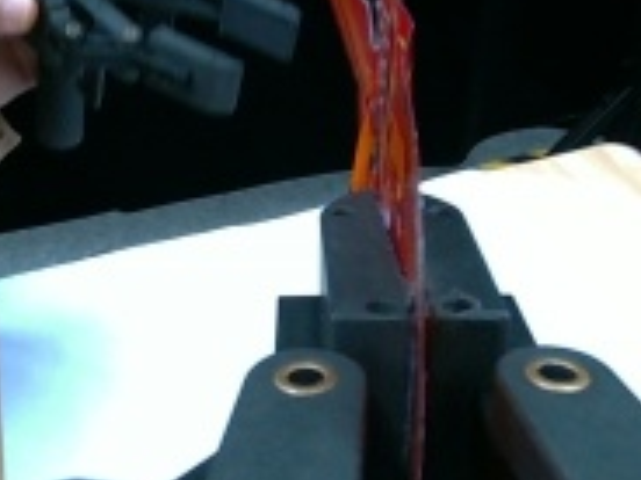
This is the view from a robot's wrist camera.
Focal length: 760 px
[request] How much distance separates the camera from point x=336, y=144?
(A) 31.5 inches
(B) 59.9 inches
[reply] B
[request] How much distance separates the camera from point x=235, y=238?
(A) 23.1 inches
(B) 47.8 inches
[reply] A
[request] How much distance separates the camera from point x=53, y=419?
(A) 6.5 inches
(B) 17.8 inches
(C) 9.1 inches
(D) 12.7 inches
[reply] B
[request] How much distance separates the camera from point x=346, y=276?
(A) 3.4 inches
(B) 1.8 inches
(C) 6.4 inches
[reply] A
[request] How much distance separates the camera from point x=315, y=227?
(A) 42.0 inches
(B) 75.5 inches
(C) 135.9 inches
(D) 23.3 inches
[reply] D
